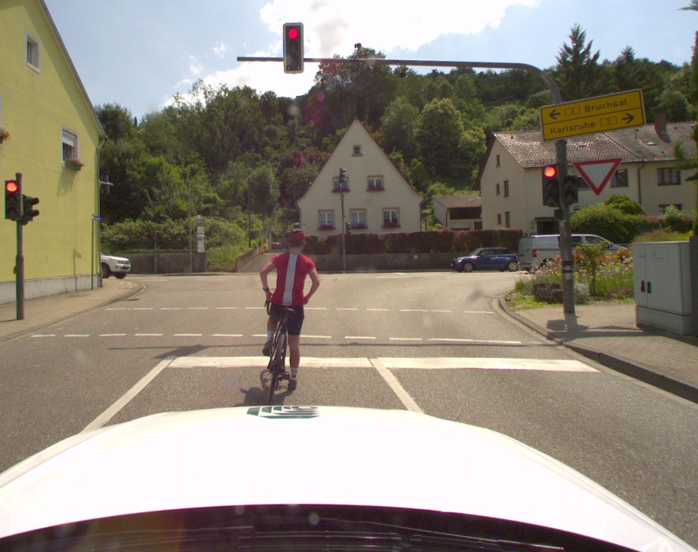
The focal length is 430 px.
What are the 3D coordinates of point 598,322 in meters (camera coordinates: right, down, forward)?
(4.31, 0.78, 8.65)

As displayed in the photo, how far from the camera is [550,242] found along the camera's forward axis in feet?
74.9

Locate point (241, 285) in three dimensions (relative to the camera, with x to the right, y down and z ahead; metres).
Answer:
(-4.29, 0.36, 16.54)

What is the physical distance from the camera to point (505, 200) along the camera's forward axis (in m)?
40.1

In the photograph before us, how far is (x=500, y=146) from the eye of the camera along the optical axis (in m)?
40.4

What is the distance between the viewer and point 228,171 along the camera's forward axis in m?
59.7

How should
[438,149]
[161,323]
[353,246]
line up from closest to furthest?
1. [161,323]
2. [353,246]
3. [438,149]

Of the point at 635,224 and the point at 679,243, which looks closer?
the point at 679,243

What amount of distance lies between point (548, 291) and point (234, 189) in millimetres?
45886

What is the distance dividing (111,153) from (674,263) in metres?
43.0

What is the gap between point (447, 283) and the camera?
692 inches

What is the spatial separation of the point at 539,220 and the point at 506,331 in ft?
101

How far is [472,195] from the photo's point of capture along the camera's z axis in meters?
55.9

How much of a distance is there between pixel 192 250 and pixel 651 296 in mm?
27179

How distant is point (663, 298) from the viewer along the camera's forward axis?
25.2 feet

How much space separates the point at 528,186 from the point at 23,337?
3566 cm

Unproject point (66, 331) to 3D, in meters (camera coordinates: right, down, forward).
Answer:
(-5.38, 1.07, 7.55)

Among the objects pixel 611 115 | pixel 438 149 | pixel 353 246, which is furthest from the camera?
pixel 438 149

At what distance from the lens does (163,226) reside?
32.5 metres

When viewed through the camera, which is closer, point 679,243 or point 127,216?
point 679,243

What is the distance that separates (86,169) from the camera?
48.5 ft

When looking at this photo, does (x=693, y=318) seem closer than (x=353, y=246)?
Yes

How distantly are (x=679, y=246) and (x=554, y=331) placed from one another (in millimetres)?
2099
